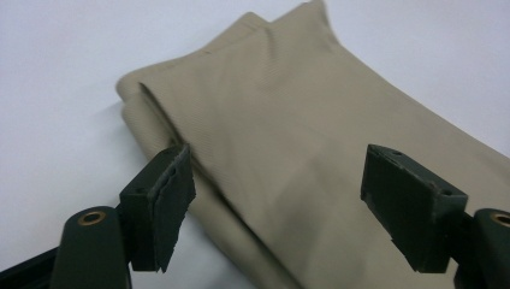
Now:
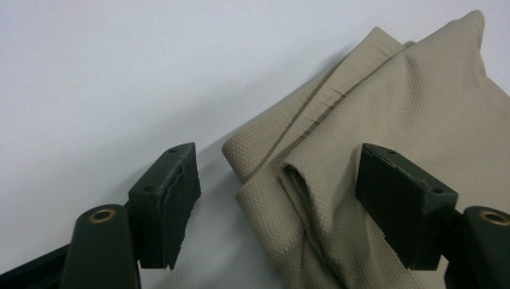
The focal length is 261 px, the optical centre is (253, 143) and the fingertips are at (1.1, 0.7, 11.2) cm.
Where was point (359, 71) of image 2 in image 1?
[231, 40]
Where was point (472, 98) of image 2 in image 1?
[326, 57]
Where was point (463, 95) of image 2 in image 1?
[318, 55]
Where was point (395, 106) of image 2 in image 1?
[259, 63]
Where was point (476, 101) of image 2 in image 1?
[330, 60]
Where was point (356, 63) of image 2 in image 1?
[230, 35]
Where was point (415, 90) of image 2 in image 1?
[275, 51]
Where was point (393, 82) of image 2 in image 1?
[257, 46]
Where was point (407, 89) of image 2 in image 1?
[268, 50]
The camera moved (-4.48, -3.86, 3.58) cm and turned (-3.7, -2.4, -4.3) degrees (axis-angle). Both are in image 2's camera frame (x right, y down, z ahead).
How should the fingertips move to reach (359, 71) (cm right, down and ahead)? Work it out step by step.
Match in image 1: (231, 40)
Lens distortion: small
Corrected for the turn = (231, 40) rotated by (3.7, 2.4, 4.3) degrees = (250, 19)
Disparity in x = 250 - 359 = -109 px
Pixels from centre = 250 - 253 = -3 px
Depth = (focal length * move right - pixels from centre * move ahead) / disparity = (261 * (-4.48) - (-3) * 3.58) / (-109) = (-1169.28 - (-10.74)) / (-109) = -1158.54 / (-109) = 10.6 cm
Right of the camera = (x - centre x) * depth / focal length = (359 - 253) * 10.6 / 261 = 4.3 cm
Down from the camera = (y - centre y) * depth / focal length = (71 - 143) * 10.6 / 261 = -2.9 cm
From the fingertips = (right, down, depth) - fingertips = (4.3, -2.9, 10.6) - (1.1, 0.7, 11.2) = (3.2, -3.6, -0.6) cm
Between the fingers? no
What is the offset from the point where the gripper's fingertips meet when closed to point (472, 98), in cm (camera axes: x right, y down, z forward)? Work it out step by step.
Match in image 1: (326, 57)
Lens distortion: small
Corrected for the turn = (326, 57) rotated by (3.7, 2.4, 4.3) degrees = (347, 43)
Disparity in x = 347 - 472 = -125 px
Pixels from centre = 347 - 253 = 94 px
Depth = (focal length * move right - pixels from centre * move ahead) / disparity = (261 * (-4.48) - 94 * 3.58) / (-125) = (-1169.28 - 336.52) / (-125) = -1505.8 / (-125) = 12.0 cm
Right of the camera = (x - centre x) * depth / focal length = (472 - 253) * 12.0 / 261 = 10.1 cm
Down from the camera = (y - centre y) * depth / focal length = (98 - 143) * 12.0 / 261 = -2.1 cm
From the fingertips = (right, down, depth) - fingertips = (10.1, -2.1, 12.0) - (1.1, 0.7, 11.2) = (9.0, -2.8, 0.8) cm
Between the fingers? no
